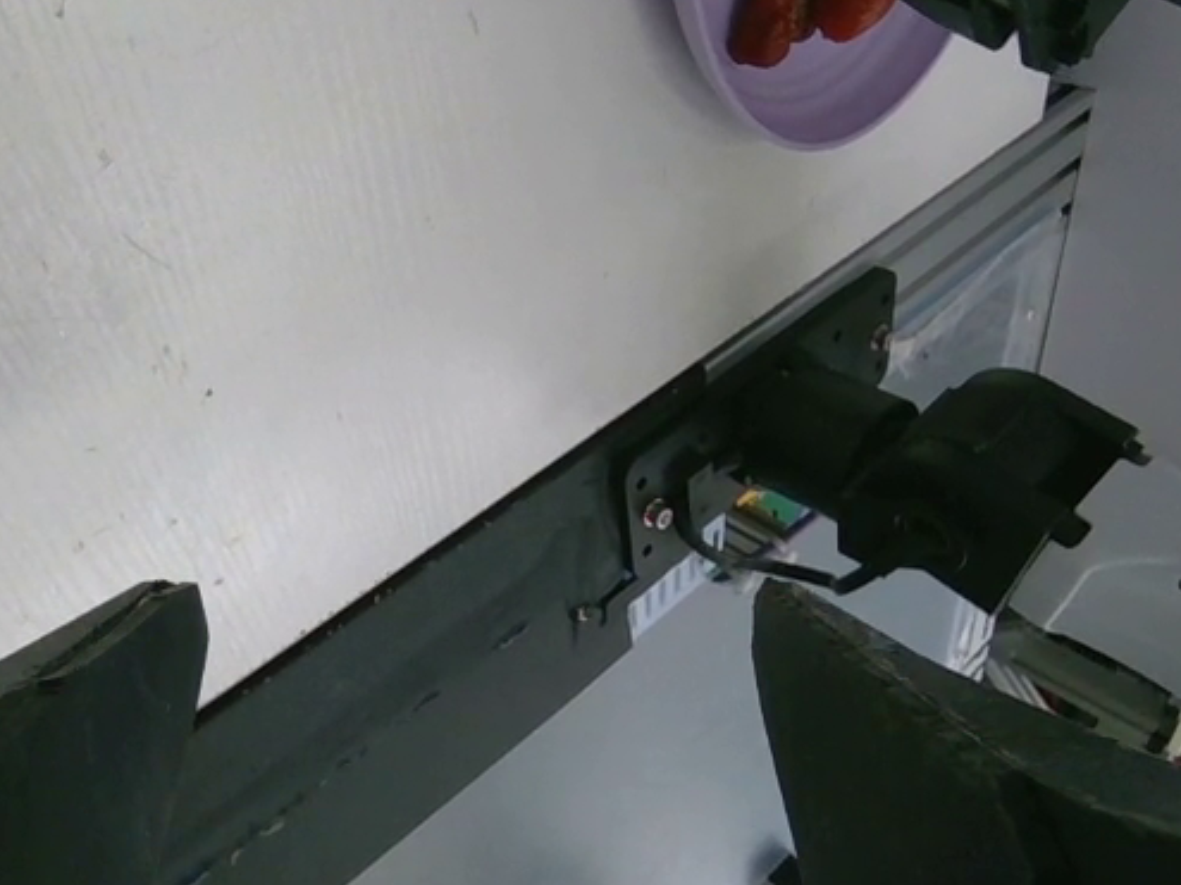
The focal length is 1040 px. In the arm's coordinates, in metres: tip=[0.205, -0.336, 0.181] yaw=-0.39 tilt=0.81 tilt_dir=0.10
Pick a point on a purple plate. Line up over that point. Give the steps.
Purple plate: at (824, 96)
Where the gripper would land: (23, 310)
Error right in the image ≈ 0.308 m
Error up in the image ≈ 0.016 m
Image right, in the arm's axes = (cos(yaw), sin(yaw)) = (cos(-0.39), sin(-0.39)) = (0.925, -0.380)
Image up, in the arm's axes = (-sin(yaw), cos(yaw)) = (0.380, 0.925)
Move = error right · image right + error up · image up = 0.308 · (0.925, -0.380) + 0.016 · (0.380, 0.925) = (0.291, -0.102) m
New position = tip + move = (0.205, -0.336) + (0.291, -0.102) = (0.496, -0.438) m
Distance to move = √(0.291² + (-0.102)²) = 0.308 m
Lined up to begin with (within 0.02 m)? 0.308 ≥ 0.02, so no
